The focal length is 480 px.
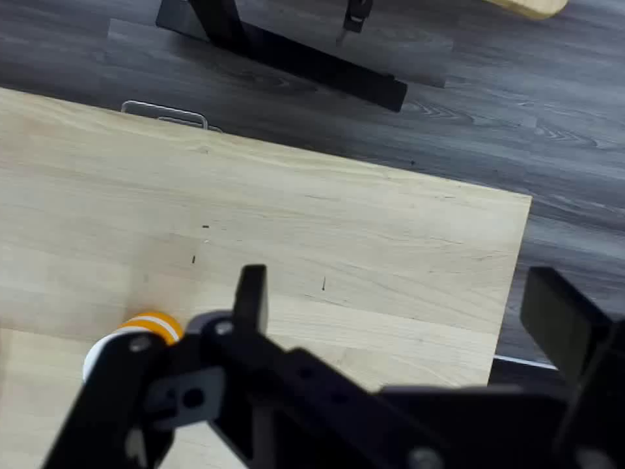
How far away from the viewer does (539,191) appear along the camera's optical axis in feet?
4.634

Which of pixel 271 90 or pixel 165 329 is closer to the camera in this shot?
pixel 165 329

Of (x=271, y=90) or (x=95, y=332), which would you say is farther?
(x=271, y=90)

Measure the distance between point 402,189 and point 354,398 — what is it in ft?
1.381

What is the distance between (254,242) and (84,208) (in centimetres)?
17.1

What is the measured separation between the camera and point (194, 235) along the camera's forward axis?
0.482 m

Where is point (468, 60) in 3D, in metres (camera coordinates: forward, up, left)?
(1.367, 0.494, -0.444)

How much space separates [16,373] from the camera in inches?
19.12

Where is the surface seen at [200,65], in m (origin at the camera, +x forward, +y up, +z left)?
(1.336, 0.473, 0.313)

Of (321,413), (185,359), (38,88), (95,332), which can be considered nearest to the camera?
(321,413)

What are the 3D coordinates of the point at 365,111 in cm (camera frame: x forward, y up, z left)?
(137.0, 35.3, -15.2)

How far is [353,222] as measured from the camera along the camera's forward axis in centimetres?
49.0

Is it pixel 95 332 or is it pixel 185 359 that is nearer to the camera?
pixel 185 359

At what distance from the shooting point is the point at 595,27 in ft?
4.502

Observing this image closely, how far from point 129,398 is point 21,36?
1.543m

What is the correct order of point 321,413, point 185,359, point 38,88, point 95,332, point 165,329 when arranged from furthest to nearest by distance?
point 38,88 > point 95,332 > point 165,329 > point 185,359 > point 321,413

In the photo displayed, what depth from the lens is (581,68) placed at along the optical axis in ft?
4.536

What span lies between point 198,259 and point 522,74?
48.94 inches

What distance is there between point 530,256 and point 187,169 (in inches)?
48.65

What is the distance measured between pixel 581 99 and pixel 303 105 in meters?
0.804

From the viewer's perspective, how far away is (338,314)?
49.8 centimetres

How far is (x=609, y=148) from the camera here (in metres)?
1.410

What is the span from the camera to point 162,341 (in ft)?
0.358
